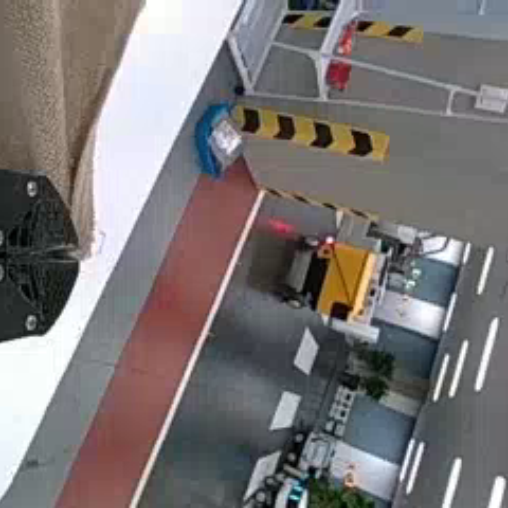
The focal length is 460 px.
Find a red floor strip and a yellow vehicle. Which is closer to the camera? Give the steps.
Red floor strip: at (106, 470), depth ≈ 236.5 cm
Yellow vehicle: at (331, 269), depth ≈ 454.3 cm
Comparison: 236.5 < 454.3
Closer: red floor strip
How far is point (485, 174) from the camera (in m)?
1.926
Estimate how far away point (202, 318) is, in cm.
294.9
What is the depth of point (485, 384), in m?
7.378
